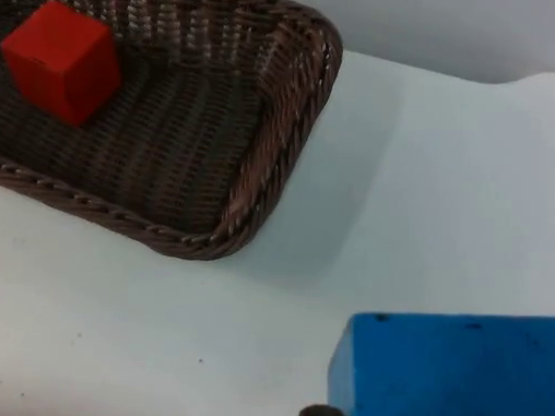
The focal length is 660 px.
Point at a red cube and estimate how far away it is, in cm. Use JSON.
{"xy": [61, 60], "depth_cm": 40.7}
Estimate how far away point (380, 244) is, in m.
0.429
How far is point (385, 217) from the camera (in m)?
0.437
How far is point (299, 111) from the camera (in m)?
0.397
